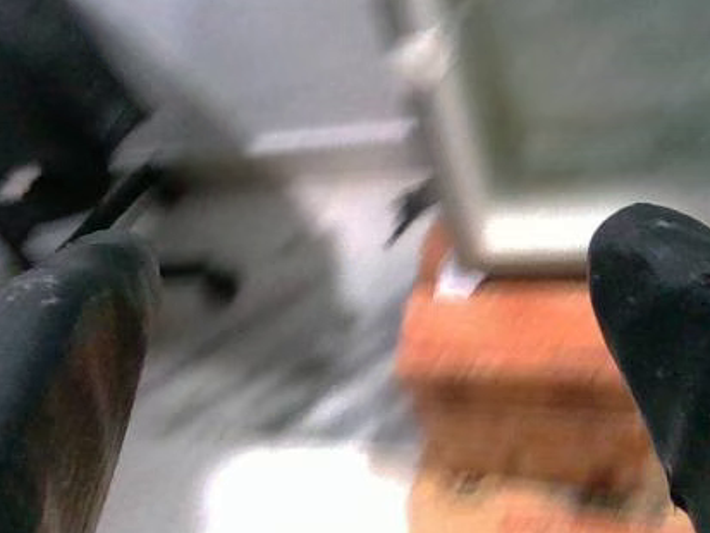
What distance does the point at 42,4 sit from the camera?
76.5cm

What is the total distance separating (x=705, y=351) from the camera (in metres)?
0.07

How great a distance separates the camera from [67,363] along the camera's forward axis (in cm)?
6.7

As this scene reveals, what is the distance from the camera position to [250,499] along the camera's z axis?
2.810 feet

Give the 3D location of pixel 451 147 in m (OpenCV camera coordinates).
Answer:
(0.077, -0.097, 0.566)

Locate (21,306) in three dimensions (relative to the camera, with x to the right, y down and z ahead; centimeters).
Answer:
(-3.4, 0.4, 7.0)

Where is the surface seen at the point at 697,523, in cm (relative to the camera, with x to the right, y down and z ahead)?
(3.8, 2.9, 8.2)

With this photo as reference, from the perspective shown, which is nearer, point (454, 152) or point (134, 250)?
point (134, 250)

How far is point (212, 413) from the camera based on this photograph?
0.95m

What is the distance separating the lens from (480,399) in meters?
0.70

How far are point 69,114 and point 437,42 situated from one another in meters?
0.49

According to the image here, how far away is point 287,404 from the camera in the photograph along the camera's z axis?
0.93 m

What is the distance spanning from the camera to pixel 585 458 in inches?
28.42

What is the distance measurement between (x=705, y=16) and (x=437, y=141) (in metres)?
0.22

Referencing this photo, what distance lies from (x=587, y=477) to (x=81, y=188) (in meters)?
0.66

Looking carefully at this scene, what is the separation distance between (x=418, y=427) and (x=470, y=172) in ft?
1.23

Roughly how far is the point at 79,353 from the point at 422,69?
0.48 m

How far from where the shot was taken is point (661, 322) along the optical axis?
8.3 centimetres

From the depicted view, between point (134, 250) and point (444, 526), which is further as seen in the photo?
point (444, 526)

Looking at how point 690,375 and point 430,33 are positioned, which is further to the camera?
point 430,33

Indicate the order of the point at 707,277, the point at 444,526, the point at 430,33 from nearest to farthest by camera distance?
the point at 707,277 → the point at 430,33 → the point at 444,526

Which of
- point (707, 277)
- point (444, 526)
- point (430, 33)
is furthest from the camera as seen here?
point (444, 526)

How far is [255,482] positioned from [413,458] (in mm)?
197
